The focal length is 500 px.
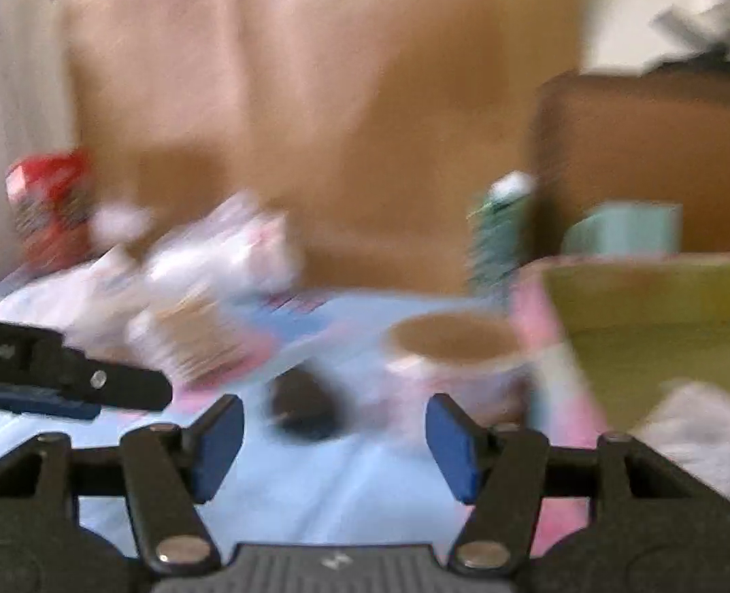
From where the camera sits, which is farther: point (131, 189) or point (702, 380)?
point (131, 189)

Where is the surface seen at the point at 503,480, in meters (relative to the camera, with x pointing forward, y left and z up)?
(0.078, -0.023, -0.030)

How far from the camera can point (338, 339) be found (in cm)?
42.2

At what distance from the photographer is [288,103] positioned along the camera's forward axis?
566 millimetres

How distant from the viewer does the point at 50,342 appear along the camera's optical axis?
0.434 feet

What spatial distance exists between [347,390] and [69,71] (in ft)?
2.34

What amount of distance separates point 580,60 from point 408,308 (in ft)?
1.01

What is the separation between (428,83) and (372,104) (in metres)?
0.07

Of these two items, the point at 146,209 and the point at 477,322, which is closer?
the point at 477,322

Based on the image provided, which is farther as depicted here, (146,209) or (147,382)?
(146,209)

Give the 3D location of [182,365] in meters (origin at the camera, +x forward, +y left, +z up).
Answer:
(0.329, 0.124, -0.048)

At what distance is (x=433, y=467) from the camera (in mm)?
250

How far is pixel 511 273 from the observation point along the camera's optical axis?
18.50 inches

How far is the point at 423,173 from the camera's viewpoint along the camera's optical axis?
54.0 centimetres

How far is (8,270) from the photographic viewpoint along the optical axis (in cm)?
74.0

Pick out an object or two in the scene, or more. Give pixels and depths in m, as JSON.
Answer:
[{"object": "large brown cardboard sheet", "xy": [318, 73], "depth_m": 0.538}, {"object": "blue-covered desk", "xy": [333, 493], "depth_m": 0.236}]

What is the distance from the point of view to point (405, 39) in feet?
1.60

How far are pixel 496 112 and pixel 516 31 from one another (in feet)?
0.29
